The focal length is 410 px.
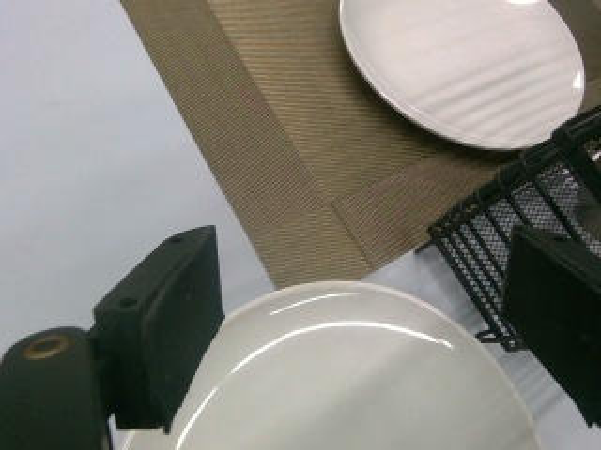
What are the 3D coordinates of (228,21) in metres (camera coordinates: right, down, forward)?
(-0.052, -0.146, 0.293)

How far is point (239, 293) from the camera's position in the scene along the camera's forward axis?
225 millimetres

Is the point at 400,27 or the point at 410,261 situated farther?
the point at 400,27

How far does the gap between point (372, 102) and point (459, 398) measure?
19.9 centimetres

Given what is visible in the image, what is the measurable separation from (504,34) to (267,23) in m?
0.198

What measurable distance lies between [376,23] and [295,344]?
0.802 feet

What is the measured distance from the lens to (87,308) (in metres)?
0.210

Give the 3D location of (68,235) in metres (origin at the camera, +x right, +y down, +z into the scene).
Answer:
(-0.123, 0.006, 0.222)

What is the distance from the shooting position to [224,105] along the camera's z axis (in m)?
0.266

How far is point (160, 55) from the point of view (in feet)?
0.894

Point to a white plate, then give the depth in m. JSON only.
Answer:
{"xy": [348, 375], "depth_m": 0.214}

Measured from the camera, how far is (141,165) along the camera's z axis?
0.243 meters

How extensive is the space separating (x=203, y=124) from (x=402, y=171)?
0.133 metres

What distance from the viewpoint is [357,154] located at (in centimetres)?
27.0

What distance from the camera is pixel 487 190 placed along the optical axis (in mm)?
180

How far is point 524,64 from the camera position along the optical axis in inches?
12.63

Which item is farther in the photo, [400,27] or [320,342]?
[400,27]

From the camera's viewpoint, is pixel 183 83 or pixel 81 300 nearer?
pixel 81 300
